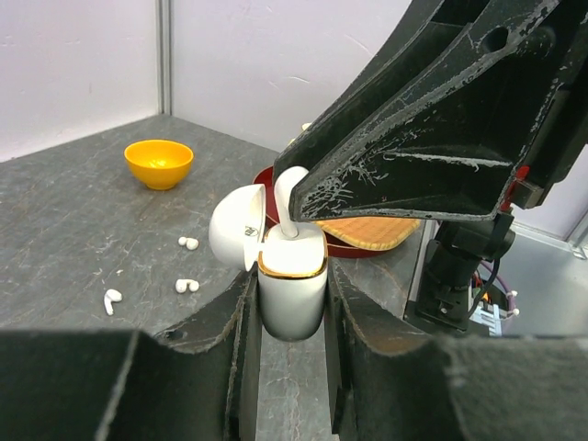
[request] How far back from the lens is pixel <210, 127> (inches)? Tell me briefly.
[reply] The z-distance from the camera to pixel <210, 127> is 37.3 inches.
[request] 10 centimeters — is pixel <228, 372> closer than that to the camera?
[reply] Yes
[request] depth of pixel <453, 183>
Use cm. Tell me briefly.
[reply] The depth of pixel <453, 183> is 14.1 centimeters.
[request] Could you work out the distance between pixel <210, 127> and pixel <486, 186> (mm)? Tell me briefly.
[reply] Pixel <210, 127> and pixel <486, 186> are 898 millimeters apart.
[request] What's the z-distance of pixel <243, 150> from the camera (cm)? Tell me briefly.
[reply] Looking through the camera, pixel <243, 150> is about 83.2 centimeters away.
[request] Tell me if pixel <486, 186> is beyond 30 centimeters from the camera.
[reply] No
